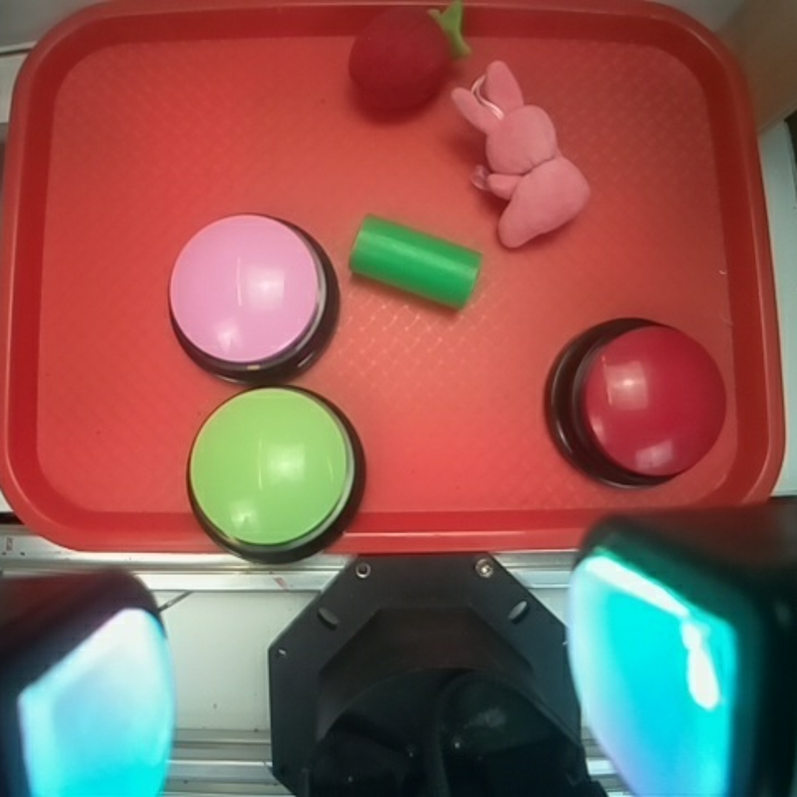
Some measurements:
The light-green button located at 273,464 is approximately 7.7 cm in width.
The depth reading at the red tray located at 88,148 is 28.8 cm.
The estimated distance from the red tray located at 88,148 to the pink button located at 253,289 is 13.7 cm.
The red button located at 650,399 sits 24.3 cm from the camera.
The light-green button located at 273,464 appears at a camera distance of 24.4 cm.
